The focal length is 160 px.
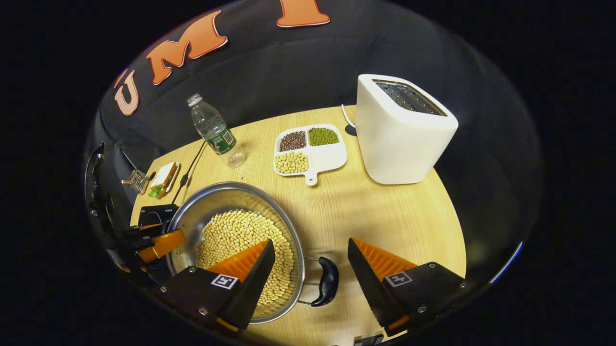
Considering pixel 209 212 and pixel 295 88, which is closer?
pixel 209 212

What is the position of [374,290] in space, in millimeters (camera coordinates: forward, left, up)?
(72, -44, -74)

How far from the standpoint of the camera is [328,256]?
0.735ft

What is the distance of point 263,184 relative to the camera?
0.34m

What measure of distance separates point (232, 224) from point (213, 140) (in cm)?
20.7

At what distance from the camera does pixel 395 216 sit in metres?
0.23

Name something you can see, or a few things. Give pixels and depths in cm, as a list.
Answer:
- wooden table (385, 211): 24.2 cm

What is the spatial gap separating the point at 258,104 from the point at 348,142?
0.39m

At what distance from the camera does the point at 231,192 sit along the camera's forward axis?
0.849 feet

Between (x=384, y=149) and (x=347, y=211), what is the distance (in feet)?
0.43

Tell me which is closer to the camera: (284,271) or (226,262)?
(226,262)

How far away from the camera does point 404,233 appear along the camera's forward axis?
21.1 cm

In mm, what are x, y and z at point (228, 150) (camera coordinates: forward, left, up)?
(334, 179, 100)

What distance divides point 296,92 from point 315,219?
49.1cm

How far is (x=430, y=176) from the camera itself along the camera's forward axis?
0.817ft

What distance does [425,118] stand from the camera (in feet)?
0.42

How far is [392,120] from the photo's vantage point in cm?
14.6
